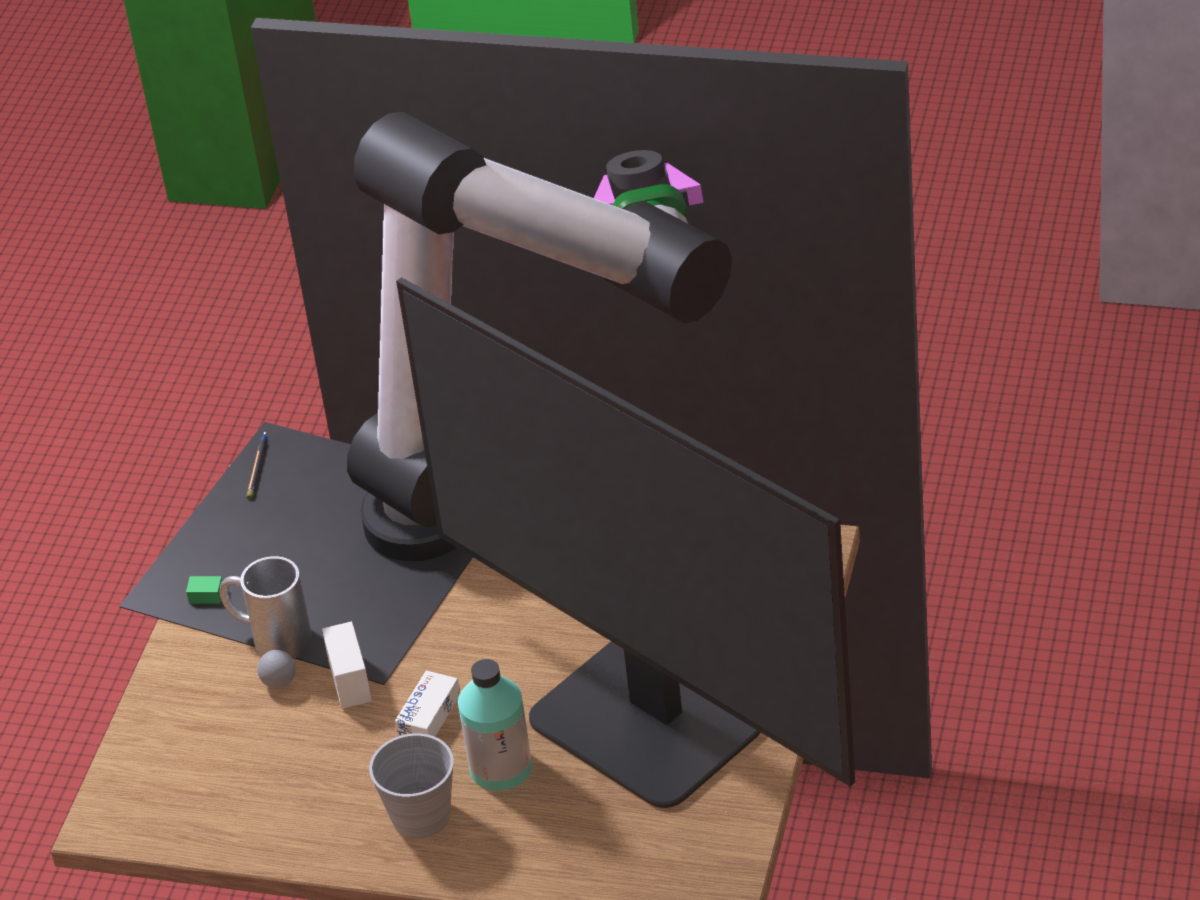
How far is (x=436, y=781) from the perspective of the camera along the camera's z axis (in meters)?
3.602

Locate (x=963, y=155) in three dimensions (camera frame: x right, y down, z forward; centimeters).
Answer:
(60.9, -49.4, 565.0)

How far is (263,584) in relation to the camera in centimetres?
379.0

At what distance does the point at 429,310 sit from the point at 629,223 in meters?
0.293

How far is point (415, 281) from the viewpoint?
3696mm

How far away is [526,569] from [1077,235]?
2054mm

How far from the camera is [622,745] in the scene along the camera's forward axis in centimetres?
363.7

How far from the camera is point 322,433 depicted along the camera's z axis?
5271 millimetres

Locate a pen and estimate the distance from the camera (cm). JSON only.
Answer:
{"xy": [256, 467], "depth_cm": 402.4}

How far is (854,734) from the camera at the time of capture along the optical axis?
4601mm

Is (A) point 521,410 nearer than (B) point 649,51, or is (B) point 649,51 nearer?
(A) point 521,410

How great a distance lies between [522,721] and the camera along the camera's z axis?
140.89 inches

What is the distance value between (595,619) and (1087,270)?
2007 millimetres

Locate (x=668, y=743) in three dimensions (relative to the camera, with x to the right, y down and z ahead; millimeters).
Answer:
(74, 316, 3633)

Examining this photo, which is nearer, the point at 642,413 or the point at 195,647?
the point at 642,413

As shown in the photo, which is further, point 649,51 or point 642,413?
point 649,51

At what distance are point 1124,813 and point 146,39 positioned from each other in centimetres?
209.5

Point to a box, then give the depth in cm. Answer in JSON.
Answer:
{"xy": [428, 705], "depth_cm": 368.4}

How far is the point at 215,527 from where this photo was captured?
3964mm
